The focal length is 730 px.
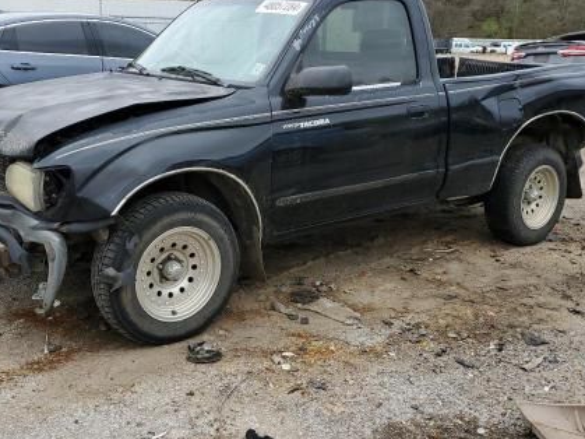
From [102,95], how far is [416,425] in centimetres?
239

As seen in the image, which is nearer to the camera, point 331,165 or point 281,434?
point 281,434

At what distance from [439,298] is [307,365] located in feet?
4.58

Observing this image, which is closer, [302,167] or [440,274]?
[302,167]

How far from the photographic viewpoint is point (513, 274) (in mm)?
5432

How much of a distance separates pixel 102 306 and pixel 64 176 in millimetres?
697

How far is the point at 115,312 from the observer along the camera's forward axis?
3734 millimetres

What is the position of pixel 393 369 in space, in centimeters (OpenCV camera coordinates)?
(52, 78, 388)

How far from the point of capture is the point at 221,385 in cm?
362

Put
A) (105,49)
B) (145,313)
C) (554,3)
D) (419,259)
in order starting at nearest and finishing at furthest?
(145,313), (419,259), (105,49), (554,3)

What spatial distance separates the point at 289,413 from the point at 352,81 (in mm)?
1974

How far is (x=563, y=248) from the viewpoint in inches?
240

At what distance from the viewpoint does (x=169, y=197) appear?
12.6 ft

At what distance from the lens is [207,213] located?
395 centimetres

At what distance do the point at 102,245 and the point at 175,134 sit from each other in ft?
2.23

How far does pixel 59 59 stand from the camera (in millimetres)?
8036

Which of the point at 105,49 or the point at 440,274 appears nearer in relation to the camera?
the point at 440,274

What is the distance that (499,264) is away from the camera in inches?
221

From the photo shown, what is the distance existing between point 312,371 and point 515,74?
3.06 meters

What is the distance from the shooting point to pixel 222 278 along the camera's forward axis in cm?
410

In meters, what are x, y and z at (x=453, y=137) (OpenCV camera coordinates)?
(1.12, -0.57, 5.17)

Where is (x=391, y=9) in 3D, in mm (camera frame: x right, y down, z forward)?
(667, -1417, 4950)

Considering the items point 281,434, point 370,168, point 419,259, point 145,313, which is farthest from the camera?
point 419,259
